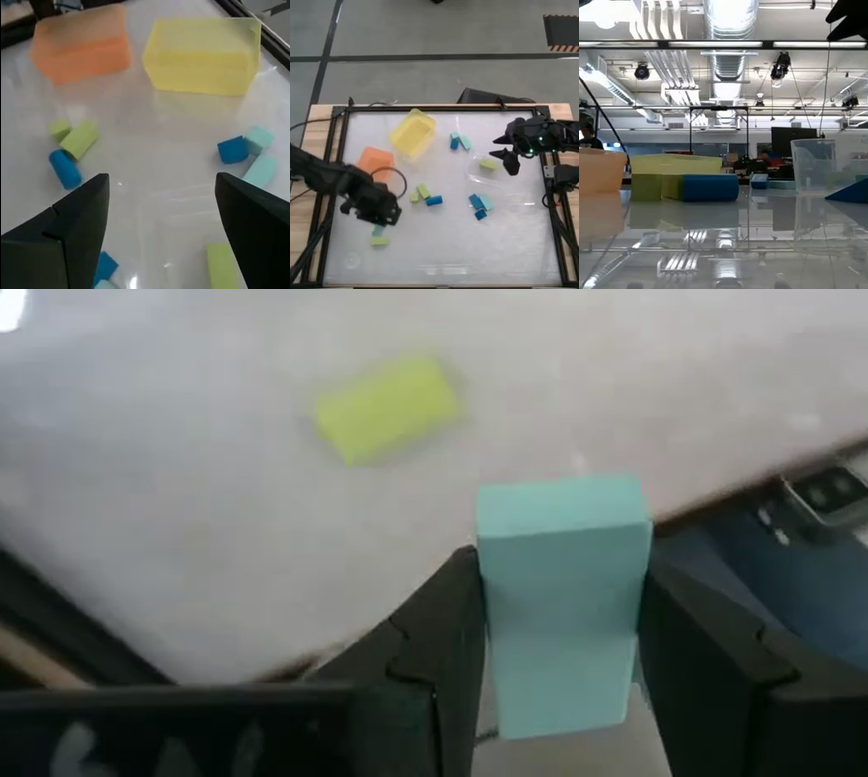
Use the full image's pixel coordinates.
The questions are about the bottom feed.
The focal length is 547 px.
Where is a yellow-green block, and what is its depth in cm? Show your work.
Location: (389, 407)
Opposite edges: (323, 439), (454, 378)
Span in pixels = √((454 − 323)² + (439 − 378)²) = 145 px
Actual span ≈ 6.8 cm
Depth = focal length × actual span / span in pixels = 547 × 6.8 / 145 = 25.7 cm
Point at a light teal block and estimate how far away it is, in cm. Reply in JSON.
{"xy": [561, 534], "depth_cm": 8.9}
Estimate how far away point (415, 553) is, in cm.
32.8
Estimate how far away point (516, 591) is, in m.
0.096
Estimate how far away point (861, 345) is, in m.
0.324
